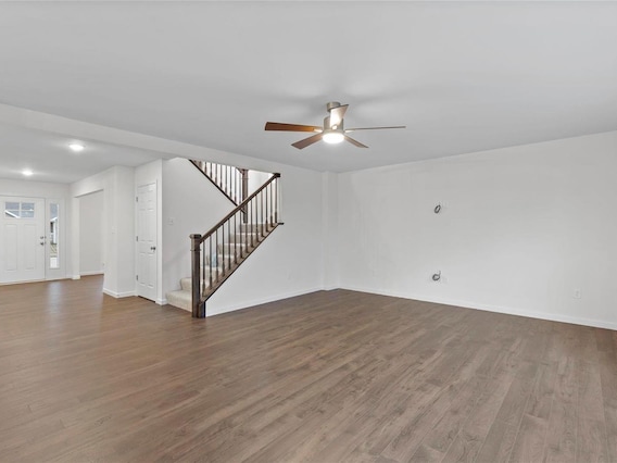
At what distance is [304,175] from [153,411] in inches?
194

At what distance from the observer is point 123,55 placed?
7.25 feet

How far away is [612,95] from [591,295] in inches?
105

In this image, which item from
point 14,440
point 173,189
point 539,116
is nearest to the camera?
point 14,440

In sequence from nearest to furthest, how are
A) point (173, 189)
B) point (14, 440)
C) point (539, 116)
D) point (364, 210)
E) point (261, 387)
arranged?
point (14, 440) < point (261, 387) < point (539, 116) < point (173, 189) < point (364, 210)

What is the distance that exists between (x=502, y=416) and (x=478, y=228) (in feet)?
11.6

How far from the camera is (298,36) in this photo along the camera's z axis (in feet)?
6.63

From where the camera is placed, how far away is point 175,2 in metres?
1.71

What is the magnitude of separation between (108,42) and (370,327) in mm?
3933

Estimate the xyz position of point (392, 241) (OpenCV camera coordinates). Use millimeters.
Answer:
(1641, 202, 6159)

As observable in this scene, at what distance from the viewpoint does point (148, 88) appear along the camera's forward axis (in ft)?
8.95

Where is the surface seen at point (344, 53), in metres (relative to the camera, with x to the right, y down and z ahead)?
(0.26, -1.25, 2.22)

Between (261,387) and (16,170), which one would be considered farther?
(16,170)

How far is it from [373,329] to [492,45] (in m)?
3.22

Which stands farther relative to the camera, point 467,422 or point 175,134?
point 175,134

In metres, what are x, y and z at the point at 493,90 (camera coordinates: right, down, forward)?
(1.65, -1.25, 2.82)

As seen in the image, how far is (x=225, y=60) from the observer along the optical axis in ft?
7.53

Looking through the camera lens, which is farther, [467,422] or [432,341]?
[432,341]

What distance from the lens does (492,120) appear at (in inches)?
142

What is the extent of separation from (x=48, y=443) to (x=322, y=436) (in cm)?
166

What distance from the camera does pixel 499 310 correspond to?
4936 mm

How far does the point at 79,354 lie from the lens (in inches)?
126

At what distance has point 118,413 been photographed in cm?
219
